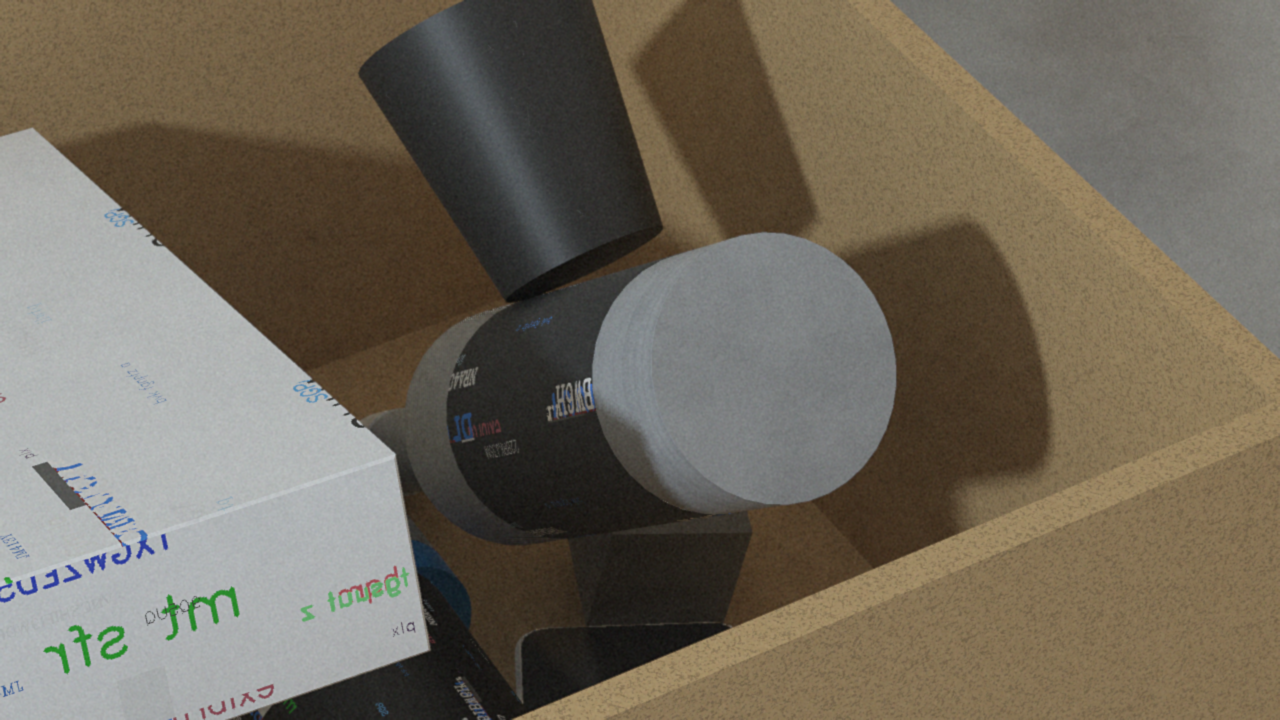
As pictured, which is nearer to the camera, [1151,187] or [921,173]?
[921,173]

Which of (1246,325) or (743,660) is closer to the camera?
(743,660)

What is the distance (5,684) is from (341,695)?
21.3 cm

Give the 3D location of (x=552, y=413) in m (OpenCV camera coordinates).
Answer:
(-0.025, 0.015, 1.179)

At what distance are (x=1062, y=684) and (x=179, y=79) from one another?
39.7cm

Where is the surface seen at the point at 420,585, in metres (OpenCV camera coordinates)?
(-0.067, 0.069, 1.247)

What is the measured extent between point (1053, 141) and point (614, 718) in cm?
58.9

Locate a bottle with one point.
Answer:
(650, 396)

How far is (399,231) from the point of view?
1439mm

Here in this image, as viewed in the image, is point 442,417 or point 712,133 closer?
point 442,417

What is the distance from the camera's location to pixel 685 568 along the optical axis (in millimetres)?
1330

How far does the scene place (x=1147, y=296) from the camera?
3.786 feet

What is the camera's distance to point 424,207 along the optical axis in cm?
143.8

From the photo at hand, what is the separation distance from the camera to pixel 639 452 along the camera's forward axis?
113.8 centimetres

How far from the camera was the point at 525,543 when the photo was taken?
128.7 centimetres

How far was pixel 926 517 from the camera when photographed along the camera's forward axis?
4.355ft

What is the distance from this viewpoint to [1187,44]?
160.8cm

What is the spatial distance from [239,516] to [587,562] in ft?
1.11
